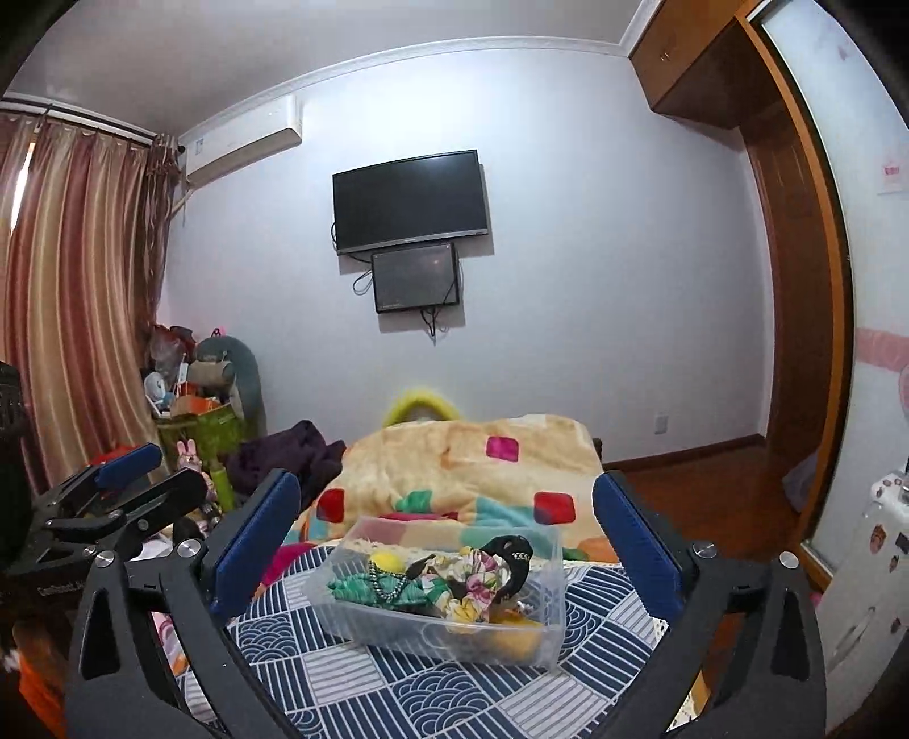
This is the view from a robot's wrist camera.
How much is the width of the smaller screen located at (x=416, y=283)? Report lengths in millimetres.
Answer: Approximately 375 mm
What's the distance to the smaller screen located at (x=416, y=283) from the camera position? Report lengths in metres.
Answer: Approximately 1.524 m
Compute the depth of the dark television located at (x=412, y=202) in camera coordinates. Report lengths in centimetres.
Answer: Approximately 145.6 cm
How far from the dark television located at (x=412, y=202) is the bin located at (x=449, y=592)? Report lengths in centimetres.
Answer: Approximately 154.6 cm
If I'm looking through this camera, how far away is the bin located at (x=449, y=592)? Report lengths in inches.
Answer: Approximately 11.2 in
